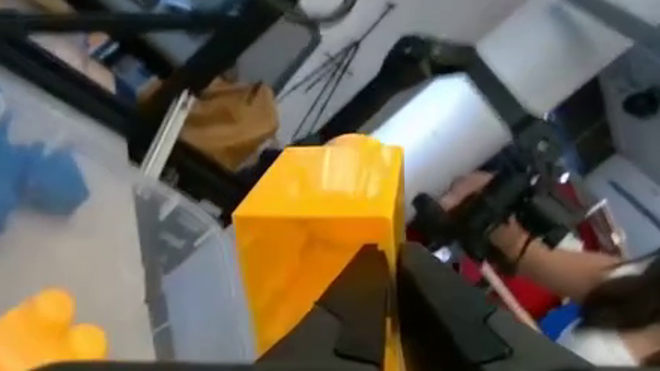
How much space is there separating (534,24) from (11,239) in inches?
128.11

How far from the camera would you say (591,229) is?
3173 mm

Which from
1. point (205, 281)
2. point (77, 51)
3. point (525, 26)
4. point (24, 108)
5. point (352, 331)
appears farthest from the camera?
point (525, 26)

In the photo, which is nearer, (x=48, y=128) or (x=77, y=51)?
(x=48, y=128)

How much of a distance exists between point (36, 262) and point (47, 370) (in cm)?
43.4

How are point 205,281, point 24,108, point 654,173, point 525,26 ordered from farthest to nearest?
1. point 654,173
2. point 525,26
3. point 205,281
4. point 24,108

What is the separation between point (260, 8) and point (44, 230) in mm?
365

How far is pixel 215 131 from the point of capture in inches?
58.73

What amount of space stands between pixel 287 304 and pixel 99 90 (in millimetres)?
657

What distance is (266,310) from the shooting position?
103 millimetres

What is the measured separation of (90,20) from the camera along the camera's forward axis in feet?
1.864

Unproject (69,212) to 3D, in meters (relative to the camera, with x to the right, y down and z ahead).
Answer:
(-0.251, 0.026, 0.472)

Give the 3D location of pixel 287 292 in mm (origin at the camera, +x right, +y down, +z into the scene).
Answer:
(-9, 22, 100)

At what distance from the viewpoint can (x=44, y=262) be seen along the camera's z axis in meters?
0.411

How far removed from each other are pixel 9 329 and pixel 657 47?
9.807 feet

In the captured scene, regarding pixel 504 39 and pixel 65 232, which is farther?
pixel 504 39

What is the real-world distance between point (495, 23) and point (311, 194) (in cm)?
382.7

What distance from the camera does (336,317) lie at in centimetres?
6.9

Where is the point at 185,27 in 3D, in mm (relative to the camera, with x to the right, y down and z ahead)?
(-184, -202, 619)

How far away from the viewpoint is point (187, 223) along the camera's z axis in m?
0.373

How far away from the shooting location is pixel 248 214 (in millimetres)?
98

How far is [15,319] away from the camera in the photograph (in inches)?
12.09

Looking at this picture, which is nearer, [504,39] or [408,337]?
[408,337]
